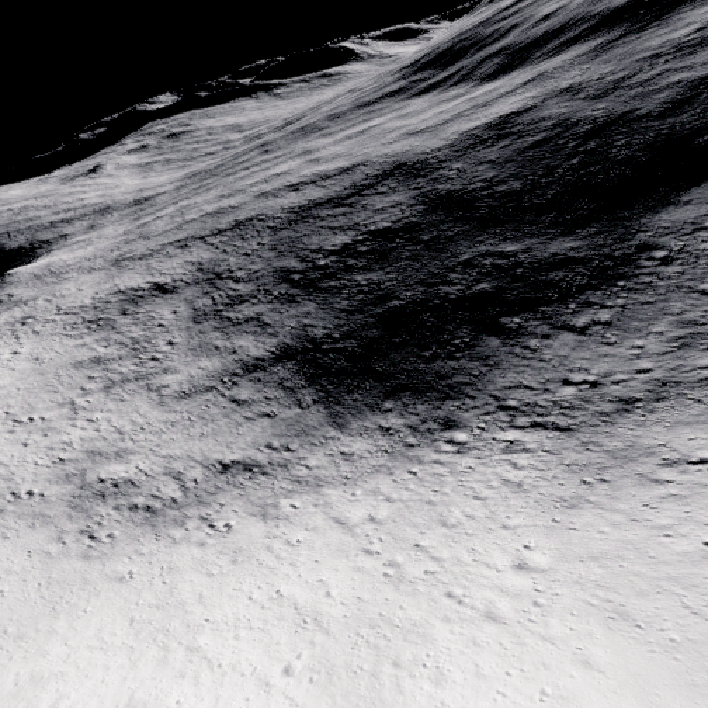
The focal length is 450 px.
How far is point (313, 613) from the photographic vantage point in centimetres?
2040

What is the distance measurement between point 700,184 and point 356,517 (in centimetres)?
4231

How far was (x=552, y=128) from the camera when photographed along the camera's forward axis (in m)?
62.4

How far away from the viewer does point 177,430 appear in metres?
39.9

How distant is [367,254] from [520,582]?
148 ft

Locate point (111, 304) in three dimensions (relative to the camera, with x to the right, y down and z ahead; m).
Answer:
(-33.66, -6.62, 66.68)

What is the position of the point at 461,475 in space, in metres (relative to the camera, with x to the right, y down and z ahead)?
(6.87, 7.78, 27.55)

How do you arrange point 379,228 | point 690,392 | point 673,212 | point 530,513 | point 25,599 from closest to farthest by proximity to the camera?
point 530,513 → point 690,392 → point 25,599 → point 673,212 → point 379,228

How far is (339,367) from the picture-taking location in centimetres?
4302

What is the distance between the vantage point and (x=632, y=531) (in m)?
18.8

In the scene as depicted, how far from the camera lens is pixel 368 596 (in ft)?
67.0

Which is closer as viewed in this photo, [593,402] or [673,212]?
[593,402]

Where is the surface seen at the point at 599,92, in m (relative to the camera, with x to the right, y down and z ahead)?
(35.10, -37.02, 64.93)

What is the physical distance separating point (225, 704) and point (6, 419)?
39227 mm

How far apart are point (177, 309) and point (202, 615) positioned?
4455 cm

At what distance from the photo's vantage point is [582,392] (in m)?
28.8

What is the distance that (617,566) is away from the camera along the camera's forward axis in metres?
17.4

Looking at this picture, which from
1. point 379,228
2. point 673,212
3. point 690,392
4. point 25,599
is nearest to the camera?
point 690,392

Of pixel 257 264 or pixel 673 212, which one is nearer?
pixel 673 212

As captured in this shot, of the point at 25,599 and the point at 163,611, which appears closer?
the point at 163,611

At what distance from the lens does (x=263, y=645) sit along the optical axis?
19350 mm

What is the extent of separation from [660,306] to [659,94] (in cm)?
3958

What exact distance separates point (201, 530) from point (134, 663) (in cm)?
1004
